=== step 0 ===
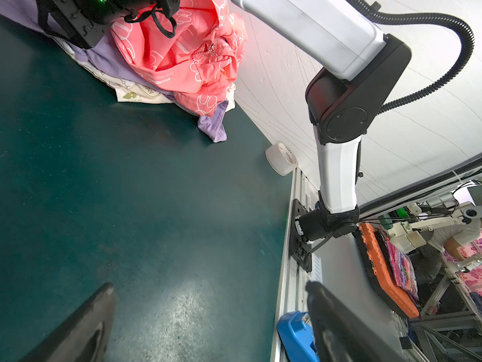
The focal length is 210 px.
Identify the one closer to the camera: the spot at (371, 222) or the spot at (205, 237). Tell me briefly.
The spot at (205, 237) is in front.
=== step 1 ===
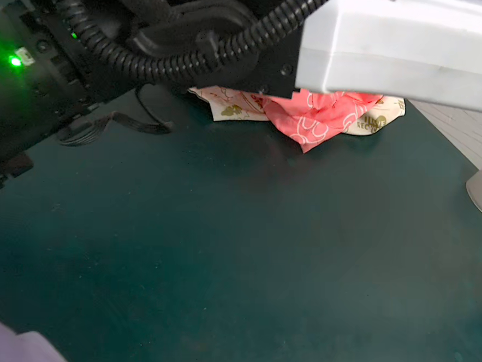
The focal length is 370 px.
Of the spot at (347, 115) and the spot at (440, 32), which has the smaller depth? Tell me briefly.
The spot at (440, 32).
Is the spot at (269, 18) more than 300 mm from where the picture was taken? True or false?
false
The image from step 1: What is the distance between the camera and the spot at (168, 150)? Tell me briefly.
The camera is 383 mm from the spot at (168, 150).
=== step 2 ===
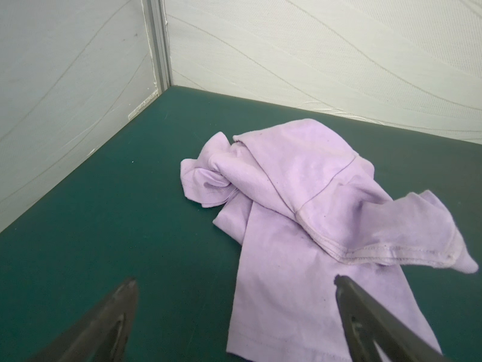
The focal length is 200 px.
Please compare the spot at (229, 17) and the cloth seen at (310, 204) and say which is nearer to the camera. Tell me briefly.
That's the cloth seen at (310, 204).
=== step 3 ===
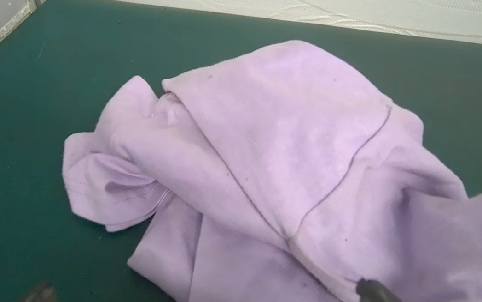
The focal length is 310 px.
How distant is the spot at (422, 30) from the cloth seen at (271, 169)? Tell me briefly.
It comes to 366 mm.
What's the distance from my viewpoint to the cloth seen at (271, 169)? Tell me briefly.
It's about 166 mm away.
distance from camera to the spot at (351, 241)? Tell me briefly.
Approximately 165 mm.
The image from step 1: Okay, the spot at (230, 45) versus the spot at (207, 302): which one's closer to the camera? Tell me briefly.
The spot at (230, 45) is nearer the lens.
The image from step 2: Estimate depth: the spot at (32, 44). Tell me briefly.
It's 228 mm away.
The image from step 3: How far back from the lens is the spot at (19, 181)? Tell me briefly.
The depth is 206 mm.
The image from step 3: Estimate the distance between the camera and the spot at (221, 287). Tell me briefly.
I'd say 163 mm.
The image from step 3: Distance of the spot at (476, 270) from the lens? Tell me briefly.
Roughly 139 mm from the viewpoint.
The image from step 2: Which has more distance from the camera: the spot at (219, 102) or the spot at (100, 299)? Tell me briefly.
The spot at (219, 102) lies farther out.
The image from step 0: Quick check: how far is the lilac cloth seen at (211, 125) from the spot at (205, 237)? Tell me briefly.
Best guess: 249 mm.
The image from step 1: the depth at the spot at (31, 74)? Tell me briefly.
The camera is 179 mm from the spot at (31, 74).
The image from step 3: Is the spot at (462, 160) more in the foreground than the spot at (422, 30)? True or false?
true
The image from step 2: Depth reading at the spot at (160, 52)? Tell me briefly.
438 mm from the camera.
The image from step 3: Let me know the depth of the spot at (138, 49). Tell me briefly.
Approximately 325 mm.
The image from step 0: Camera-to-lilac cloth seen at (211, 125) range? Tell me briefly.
About 485 mm from the camera.
